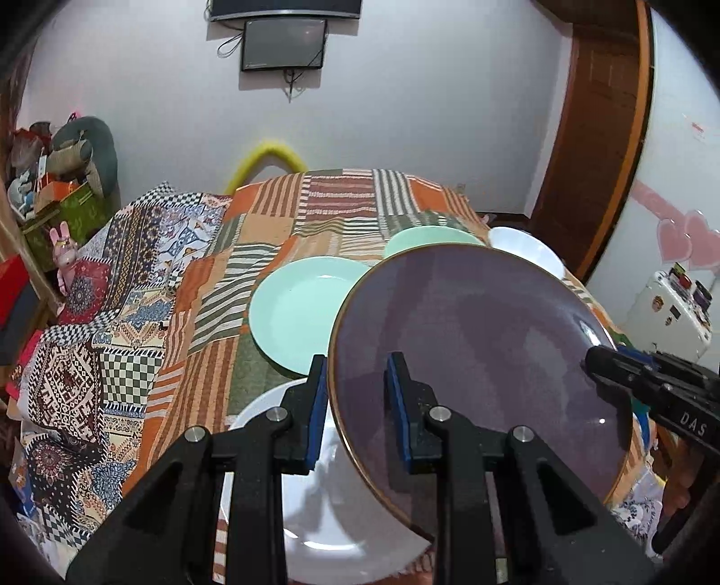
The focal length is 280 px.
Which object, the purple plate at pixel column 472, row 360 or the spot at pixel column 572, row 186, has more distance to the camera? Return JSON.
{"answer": "spot at pixel column 572, row 186"}
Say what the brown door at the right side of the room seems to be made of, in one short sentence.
The door seems to be made of wood.
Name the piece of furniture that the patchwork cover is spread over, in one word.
Bed
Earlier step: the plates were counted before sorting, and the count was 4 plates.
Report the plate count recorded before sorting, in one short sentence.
The recorded count was 4 plates.
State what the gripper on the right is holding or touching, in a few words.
The edge of a dark purple plate
